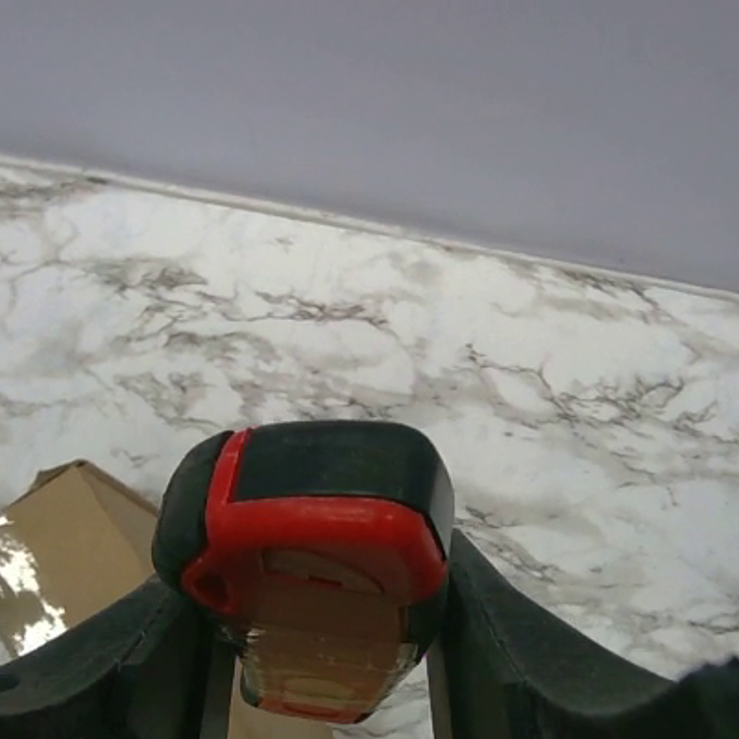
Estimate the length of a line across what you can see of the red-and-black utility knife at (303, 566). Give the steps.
Real span ~ 3.6 cm
Edge pixels: (155, 553), (445, 580)
Apparent span = sqrt((445 - 155)**2 + (580 - 553)**2) = 291 px
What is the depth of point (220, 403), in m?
0.515
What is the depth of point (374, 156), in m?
0.511
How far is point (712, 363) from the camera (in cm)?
49.8
